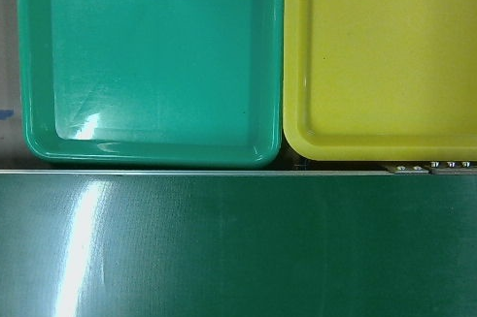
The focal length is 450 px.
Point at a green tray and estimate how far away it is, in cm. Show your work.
Position in the image: (153, 40)
Edge pixels: (20, 54), (282, 54)
Span in pixels = 282 − 20 = 262 px
True span ≈ 25.0 cm
Depth = focal length × true span ÷ span in pixels = 450 × 25.0 ÷ 262 = 42.9 cm
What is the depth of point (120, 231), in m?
0.412
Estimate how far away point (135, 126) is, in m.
0.464
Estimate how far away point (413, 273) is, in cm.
42.0
